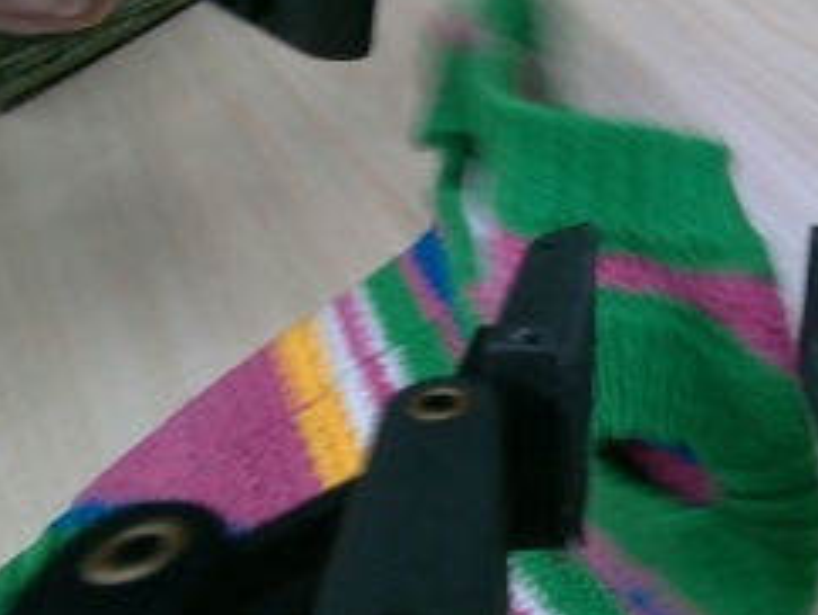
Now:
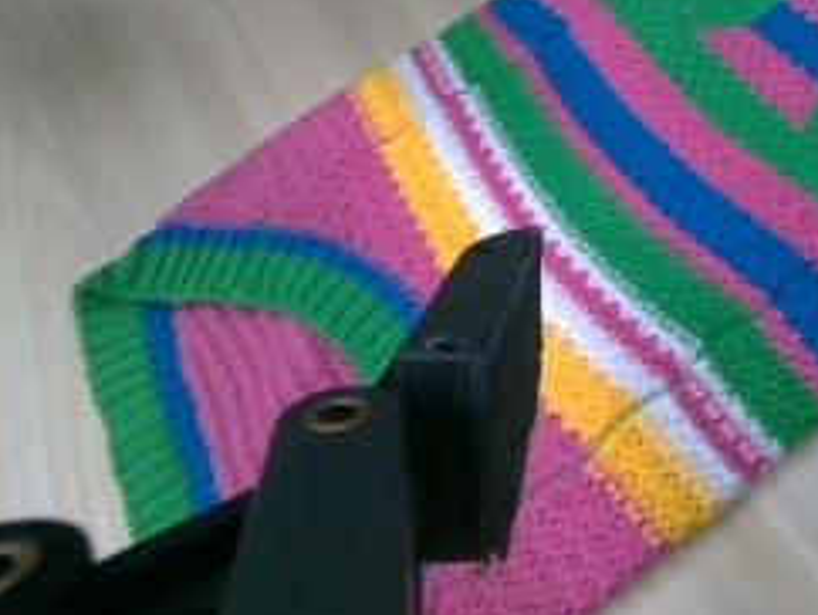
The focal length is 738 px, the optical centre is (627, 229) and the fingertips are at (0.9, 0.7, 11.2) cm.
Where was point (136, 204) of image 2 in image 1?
[63, 459]
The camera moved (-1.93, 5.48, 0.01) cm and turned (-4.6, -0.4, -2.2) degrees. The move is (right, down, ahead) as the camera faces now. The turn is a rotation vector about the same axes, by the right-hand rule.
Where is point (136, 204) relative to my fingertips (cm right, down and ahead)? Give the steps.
Same point in image 1: (63, 459)
Lens distortion: small
Corrected for the turn = (63, 459) rotated by (4.6, 0.4, 2.2) degrees = (75, 373)
Shift in y = 373 - 204 = 169 px
Pixels from centre = 373 - 229 = 144 px
Depth = (focal length · move down - pixels from centre · move ahead) / shift = (738 · 5.48 - 144 · 0.01) / 169 = (4044.24 - 1.44) / 169 = 4042.8 / 169 = 23.9 cm
Right of the camera ≈ -16.1 cm
Down from the camera ≈ -0.8 cm
Offset = (right, down, depth) - fingertips = (-16.1, -0.8, 23.9) - (0.9, 0.7, 11.2) = (-17.0, -1.5, 12.7) cm
Between the fingers? no
